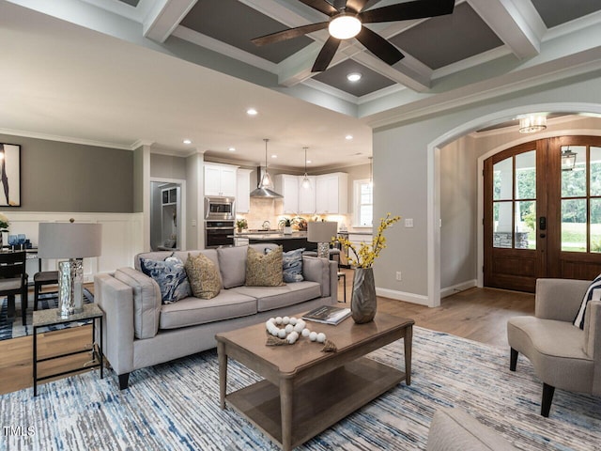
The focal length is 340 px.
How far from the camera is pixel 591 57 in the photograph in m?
3.10

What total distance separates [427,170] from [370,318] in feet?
9.48

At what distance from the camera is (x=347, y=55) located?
329cm

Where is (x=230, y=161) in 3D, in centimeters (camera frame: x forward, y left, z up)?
(796, 163, 150)

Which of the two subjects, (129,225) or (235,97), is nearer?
(235,97)

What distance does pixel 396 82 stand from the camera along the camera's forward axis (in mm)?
3943

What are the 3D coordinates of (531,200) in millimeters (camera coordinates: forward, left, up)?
(5133, -3471, 375)

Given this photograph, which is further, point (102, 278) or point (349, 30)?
point (102, 278)

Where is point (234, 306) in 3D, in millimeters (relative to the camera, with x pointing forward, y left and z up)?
(2867, 557, -683)

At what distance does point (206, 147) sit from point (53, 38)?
3966 mm

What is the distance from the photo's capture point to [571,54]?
3053 millimetres

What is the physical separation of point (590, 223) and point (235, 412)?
16.9ft

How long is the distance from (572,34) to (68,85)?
16.3 feet

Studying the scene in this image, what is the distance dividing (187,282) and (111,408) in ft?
3.55

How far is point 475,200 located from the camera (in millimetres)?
5758

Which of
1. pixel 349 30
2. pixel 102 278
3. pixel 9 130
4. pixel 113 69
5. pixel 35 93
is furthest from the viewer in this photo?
pixel 9 130

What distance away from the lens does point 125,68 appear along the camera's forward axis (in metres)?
3.29

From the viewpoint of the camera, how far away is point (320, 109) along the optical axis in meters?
4.50

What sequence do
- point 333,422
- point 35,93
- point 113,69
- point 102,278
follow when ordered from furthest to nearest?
point 35,93, point 113,69, point 102,278, point 333,422

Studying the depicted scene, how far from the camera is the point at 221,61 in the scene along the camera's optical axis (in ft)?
11.2

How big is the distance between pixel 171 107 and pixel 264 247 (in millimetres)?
2250

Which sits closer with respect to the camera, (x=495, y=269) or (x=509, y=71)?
(x=509, y=71)

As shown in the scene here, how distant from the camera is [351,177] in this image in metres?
8.73
